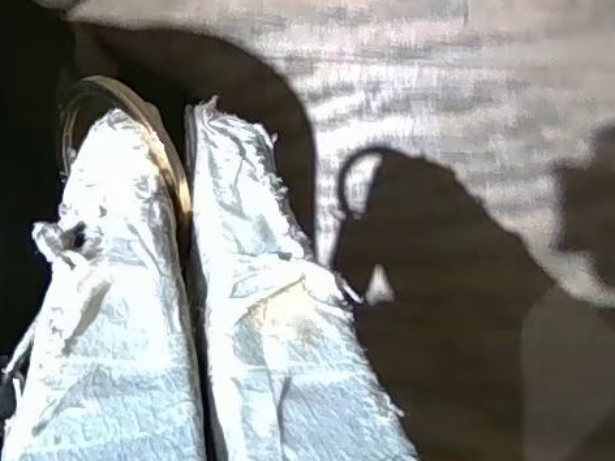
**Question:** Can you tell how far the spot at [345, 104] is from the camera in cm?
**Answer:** 26.5

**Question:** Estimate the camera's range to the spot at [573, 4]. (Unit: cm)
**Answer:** 25.2

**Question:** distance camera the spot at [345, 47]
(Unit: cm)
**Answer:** 26.3

